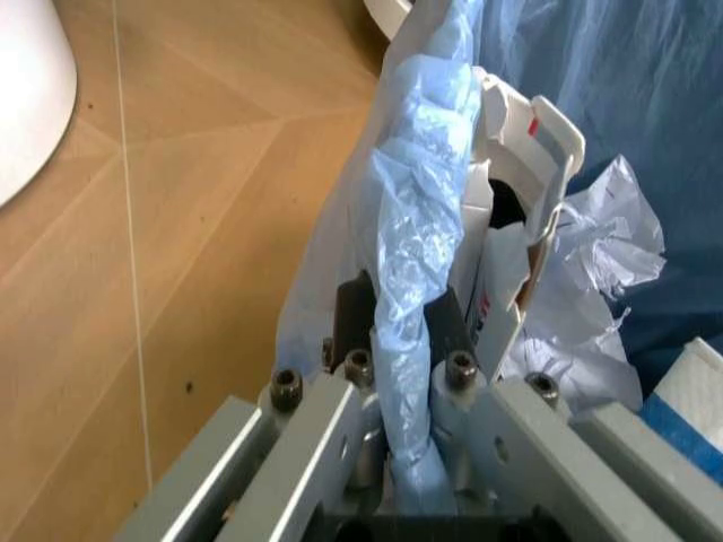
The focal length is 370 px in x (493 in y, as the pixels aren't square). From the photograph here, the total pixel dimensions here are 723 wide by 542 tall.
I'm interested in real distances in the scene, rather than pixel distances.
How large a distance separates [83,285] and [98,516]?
17.7cm

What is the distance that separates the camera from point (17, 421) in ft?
1.090

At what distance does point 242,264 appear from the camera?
0.428 m

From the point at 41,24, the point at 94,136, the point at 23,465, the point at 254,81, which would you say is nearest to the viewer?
the point at 23,465

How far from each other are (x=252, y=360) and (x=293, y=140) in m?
0.238

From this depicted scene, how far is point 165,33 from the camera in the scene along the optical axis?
1.745 feet

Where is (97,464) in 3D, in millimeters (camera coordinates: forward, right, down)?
(333, -241, 132)

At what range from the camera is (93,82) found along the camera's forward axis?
1.567 ft

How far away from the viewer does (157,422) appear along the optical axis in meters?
0.354

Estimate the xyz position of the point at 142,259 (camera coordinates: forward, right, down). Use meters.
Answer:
(0.407, -0.243, -0.012)

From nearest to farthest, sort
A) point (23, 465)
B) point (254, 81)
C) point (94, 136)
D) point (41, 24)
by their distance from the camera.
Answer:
point (23, 465) < point (41, 24) < point (94, 136) < point (254, 81)

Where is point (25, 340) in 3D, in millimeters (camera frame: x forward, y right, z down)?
(357, -330, 49)

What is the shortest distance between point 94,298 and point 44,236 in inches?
3.25

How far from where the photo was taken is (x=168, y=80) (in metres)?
0.502

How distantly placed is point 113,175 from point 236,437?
0.466 metres

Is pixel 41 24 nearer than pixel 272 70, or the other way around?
pixel 41 24

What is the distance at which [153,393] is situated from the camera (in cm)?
36.2

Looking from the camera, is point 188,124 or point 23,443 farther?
point 188,124

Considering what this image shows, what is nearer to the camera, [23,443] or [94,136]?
[23,443]

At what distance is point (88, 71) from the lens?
483 millimetres

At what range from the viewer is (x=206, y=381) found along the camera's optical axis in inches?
14.79

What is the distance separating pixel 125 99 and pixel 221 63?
133 mm

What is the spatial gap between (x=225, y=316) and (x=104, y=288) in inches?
5.05
